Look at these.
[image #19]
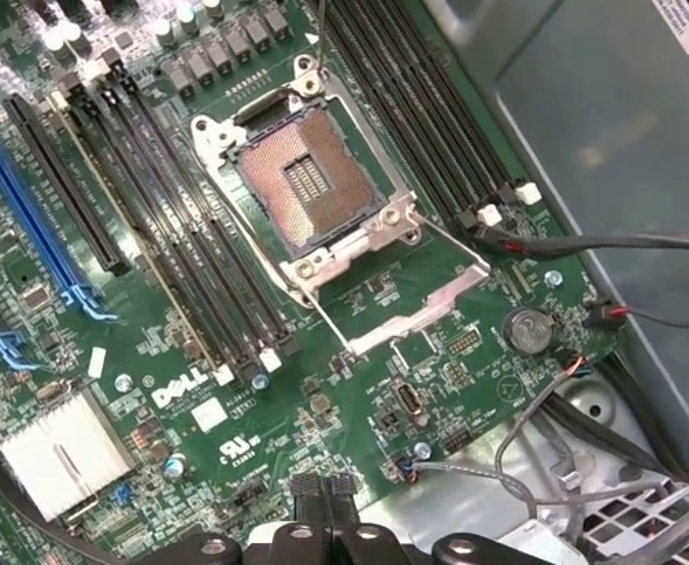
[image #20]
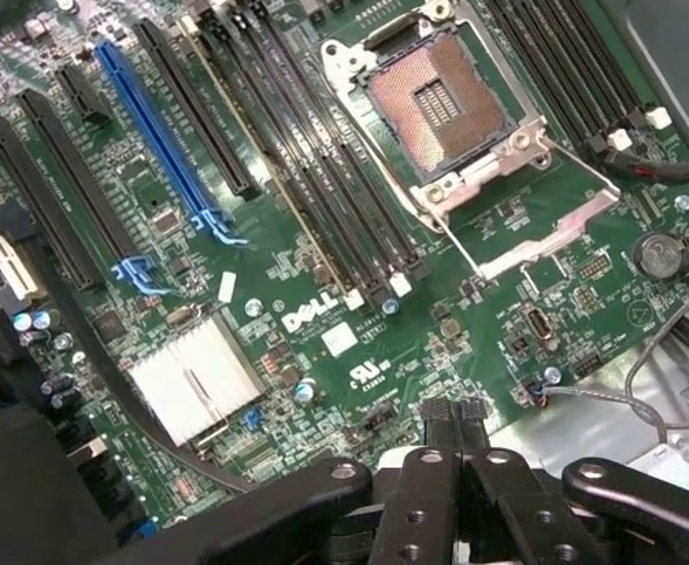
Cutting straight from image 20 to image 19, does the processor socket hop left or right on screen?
left
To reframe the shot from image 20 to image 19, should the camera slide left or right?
right
